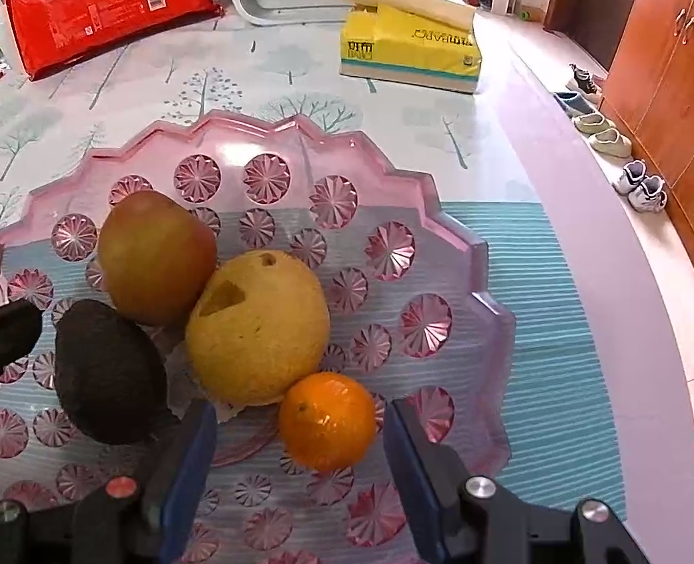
**What depth would a depth sensor at the camera report for the spot at pixel <591, 342>? Roughly is fine.**
Around 22 centimetres.

**How far does the camera sit from the spot at pixel <593, 231>? Roughly is fine.**
Around 27 centimetres.

**Which of these two is further from the camera: the spot at pixel <531, 72>, the spot at pixel <12, 251>?**
The spot at pixel <531, 72>.

**Tell me the distance between the camera and the spot at pixel <155, 91>. Roughly is fine.**
Around 36 centimetres.

